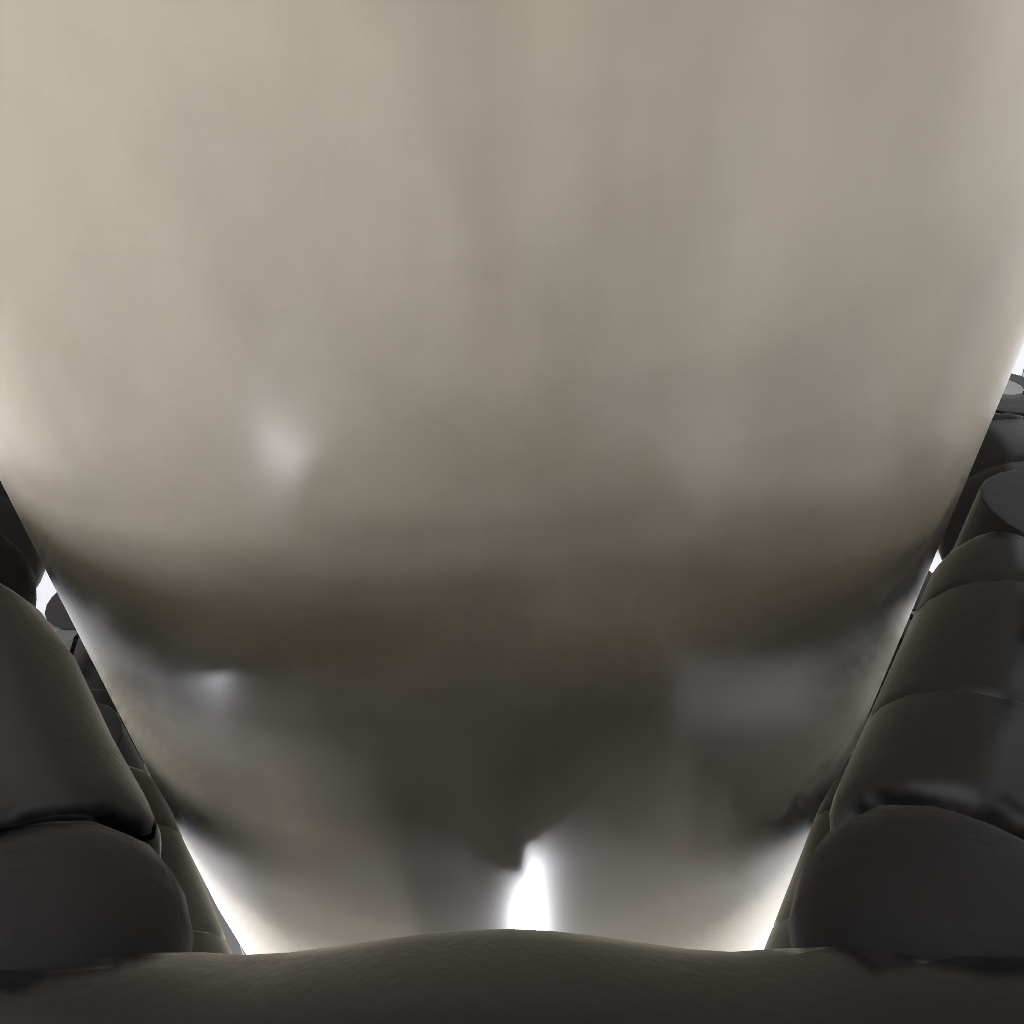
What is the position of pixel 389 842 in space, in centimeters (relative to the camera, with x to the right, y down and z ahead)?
(-1.3, 3.4, 7.1)

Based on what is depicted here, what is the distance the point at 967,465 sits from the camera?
73 mm

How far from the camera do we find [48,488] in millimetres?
61

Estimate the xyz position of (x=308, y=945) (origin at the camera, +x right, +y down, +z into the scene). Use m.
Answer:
(-0.026, 0.056, 0.088)

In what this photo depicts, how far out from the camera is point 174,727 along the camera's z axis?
7.4 cm

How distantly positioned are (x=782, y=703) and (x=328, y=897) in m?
0.056

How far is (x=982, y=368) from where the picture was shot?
0.200ft

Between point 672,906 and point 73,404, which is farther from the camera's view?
point 672,906

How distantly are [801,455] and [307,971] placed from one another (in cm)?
4.7

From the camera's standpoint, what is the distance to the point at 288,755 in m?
0.067

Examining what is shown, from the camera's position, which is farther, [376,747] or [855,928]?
[376,747]

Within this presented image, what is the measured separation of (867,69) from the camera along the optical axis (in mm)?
40

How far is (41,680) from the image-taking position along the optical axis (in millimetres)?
57

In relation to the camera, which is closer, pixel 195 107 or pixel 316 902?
pixel 195 107

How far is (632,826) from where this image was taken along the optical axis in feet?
0.234

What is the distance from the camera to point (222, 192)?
40 millimetres

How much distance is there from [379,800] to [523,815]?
0.014 meters

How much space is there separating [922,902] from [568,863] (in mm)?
40

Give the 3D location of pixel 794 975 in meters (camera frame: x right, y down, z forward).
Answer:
(0.015, 0.024, 0.036)

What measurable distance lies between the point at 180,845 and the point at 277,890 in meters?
0.015
